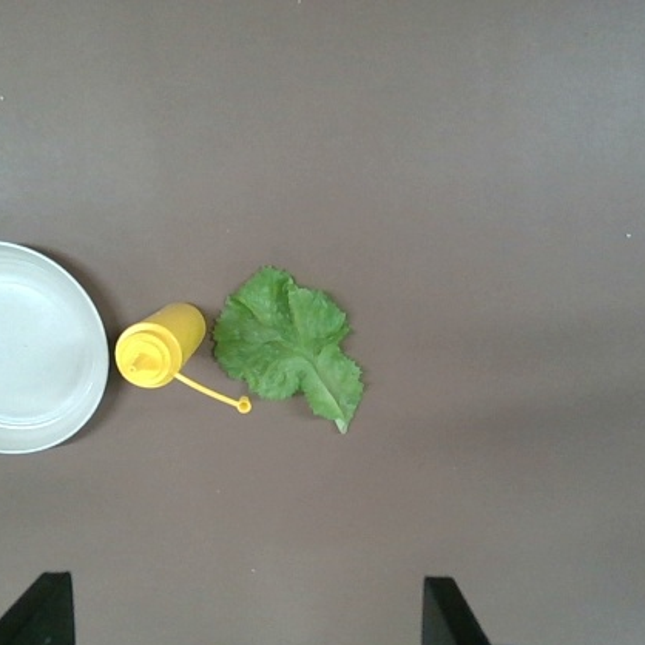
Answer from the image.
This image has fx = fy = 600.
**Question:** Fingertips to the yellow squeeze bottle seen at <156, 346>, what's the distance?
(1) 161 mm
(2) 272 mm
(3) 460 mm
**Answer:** 2

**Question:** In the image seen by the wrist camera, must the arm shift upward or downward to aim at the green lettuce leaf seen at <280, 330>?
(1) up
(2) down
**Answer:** 1

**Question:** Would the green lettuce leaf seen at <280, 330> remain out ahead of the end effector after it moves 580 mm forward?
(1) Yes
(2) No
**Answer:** 2

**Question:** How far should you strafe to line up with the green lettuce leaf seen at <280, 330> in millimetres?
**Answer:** right by 3 mm

